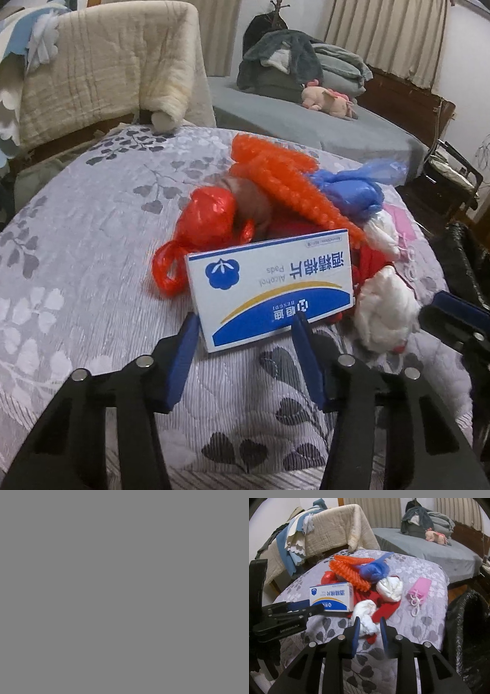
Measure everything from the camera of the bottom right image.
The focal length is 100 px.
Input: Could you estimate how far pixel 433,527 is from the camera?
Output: 80.5cm.
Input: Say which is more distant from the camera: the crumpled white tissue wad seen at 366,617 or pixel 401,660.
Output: The crumpled white tissue wad seen at 366,617.
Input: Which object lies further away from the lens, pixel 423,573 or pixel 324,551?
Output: Pixel 324,551.
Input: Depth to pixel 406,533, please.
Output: 116.9cm.
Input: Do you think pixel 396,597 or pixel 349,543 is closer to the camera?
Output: Pixel 396,597.
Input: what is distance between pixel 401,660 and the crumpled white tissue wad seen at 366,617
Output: 9.7cm.
